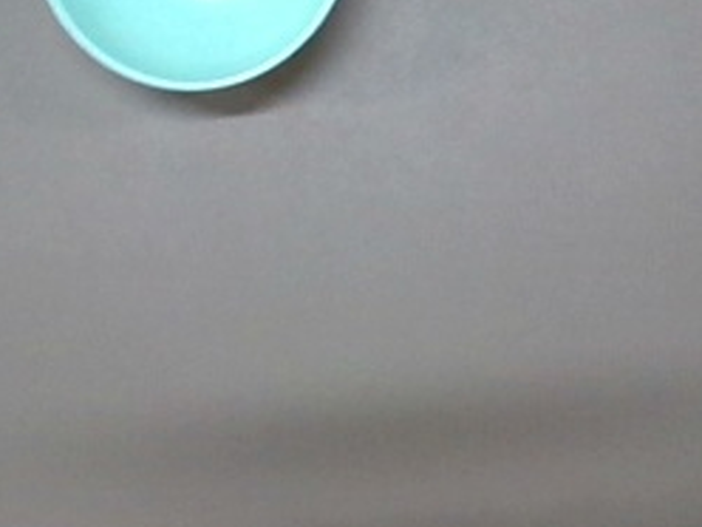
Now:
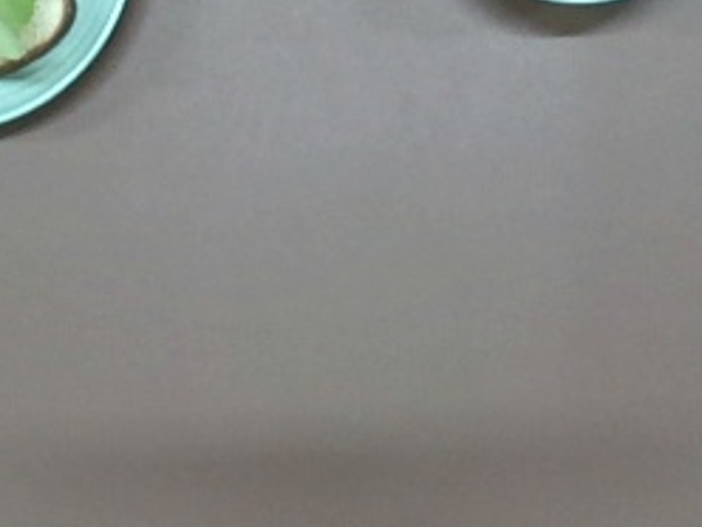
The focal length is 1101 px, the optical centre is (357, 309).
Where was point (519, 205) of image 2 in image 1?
[197, 301]
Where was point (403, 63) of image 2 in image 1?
[58, 159]
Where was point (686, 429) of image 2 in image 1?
out of view
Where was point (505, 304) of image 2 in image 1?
[193, 408]
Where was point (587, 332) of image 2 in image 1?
[285, 432]
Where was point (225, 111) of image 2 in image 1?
out of view
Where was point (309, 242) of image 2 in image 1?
out of view
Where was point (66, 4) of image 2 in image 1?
out of view
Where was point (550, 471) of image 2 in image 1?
out of view
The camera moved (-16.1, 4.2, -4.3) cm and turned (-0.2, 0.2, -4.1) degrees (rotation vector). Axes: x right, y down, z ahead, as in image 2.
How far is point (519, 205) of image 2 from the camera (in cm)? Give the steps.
Match in image 1: (197, 301)
Lens distortion: small
With the camera's turn undone = (197, 301) rotated by (0.2, -0.2, 4.1) degrees = (194, 286)
Shift in x = 194 − 519 = -325 px
Pixels from centre = 194 − 357 = -163 px
Depth = (focal length × move right − pixels from centre × move ahead) / shift = (1101 × (-16.1) − (-163) × (-4.3)) / (-325) = (-17726.1 − 700.9) / (-325) = -18427 / (-325) = 56.7 cm
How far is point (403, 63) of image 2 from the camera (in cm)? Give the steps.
Match in image 1: (58, 159)
Lens distortion: small
With the camera's turn undone = (58, 159) rotated by (0.2, -0.2, 4.1) degrees = (65, 134)
Shift in x = 65 − 403 = -338 px
Pixels from centre = 65 − 357 = -292 px
Depth = (focal length × move right − pixels from centre × move ahead) / shift = (1101 × (-16.1) − (-292) × (-4.3)) / (-338) = (-17726.1 − 1255.6) / (-338) = -18981.7 / (-338) = 56.2 cm
